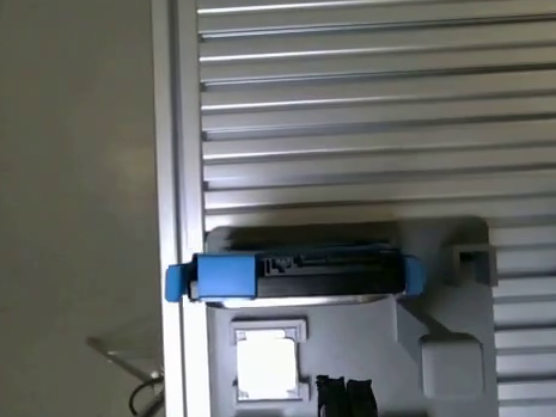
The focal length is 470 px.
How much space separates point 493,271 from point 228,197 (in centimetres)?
20.3

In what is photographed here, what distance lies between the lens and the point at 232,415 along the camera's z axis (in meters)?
0.36

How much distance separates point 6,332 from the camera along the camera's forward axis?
4.164 feet

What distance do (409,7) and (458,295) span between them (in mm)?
231

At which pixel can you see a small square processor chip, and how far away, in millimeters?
(268,363), 342 millimeters

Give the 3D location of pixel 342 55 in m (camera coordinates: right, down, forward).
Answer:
(0.052, -0.123, 0.376)

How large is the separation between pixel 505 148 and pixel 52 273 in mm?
1208

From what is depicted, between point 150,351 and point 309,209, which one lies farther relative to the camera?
point 150,351

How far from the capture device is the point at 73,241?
4.145 feet

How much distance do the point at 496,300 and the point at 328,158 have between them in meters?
0.17

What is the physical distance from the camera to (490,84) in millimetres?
363

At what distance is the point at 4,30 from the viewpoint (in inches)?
52.53

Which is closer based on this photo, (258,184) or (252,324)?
(252,324)

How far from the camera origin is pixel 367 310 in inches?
13.89

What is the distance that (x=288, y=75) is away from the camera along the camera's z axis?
0.38 metres

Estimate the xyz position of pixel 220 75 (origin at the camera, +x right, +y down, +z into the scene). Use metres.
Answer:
(-0.046, -0.106, 0.383)

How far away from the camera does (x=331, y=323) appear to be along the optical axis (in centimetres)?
35.4

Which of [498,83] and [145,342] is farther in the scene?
[145,342]
